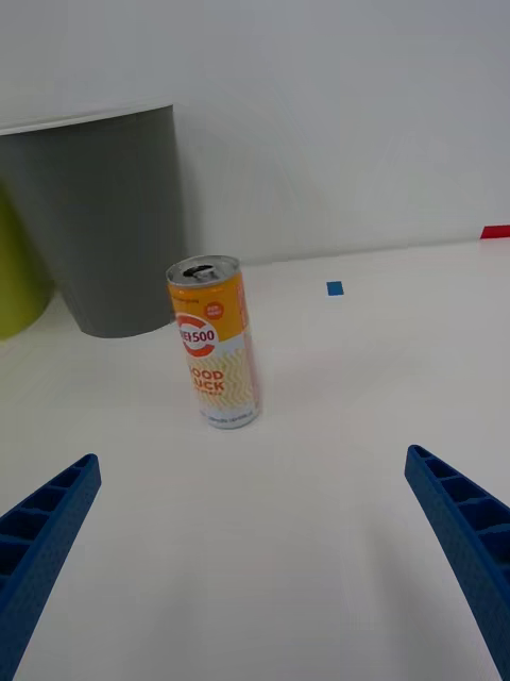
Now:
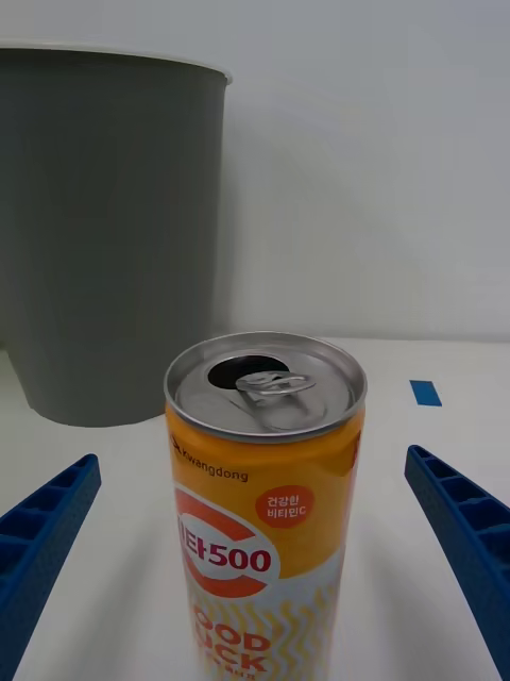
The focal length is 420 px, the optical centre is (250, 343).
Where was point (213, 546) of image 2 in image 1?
[193, 333]
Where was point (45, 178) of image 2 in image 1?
[78, 189]
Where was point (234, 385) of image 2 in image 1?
[192, 275]
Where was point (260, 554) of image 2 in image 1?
[210, 332]
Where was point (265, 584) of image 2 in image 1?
[214, 346]
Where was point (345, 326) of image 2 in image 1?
[286, 252]
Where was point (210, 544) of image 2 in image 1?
[192, 333]
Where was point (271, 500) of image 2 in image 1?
[208, 308]
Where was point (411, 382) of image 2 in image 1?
[327, 283]
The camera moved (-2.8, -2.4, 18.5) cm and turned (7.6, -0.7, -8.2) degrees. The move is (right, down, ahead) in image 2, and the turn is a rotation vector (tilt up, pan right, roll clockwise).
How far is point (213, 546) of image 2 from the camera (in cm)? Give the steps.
Match in image 1: (193, 333)
Lens distortion: small
Without the rotation = (193, 333) rotated by (-7.6, 0.7, 8.2) degrees = (196, 381)
Shift in y = 381 − 546 = -165 px
Pixels from centre = 381 − 343 = 38 px
Depth = (focal length × move down − pixels from centre × move ahead) / shift = (420 × (-2.4) − 38 × 18.5) / (-165) = (-1008 − 703) / (-165) = -1711 / (-165) = 10.4 cm
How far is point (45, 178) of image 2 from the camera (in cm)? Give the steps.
Match in image 1: (78, 189)
Lens distortion: small
Without the rotation = (78, 189) rotated by (-7.6, 0.7, 8.2) degrees = (110, 229)
Shift in x = 110 − 45 = 65 px
Pixels from centre = 110 − 250 = -140 px
Depth = (focal length × move right − pixels from centre × move ahead) / shift = (420 × (-2.8) − (-140) × 18.5) / 65 = (-1176 − (-2590)) / 65 = 1414 / 65 = 21.8 cm
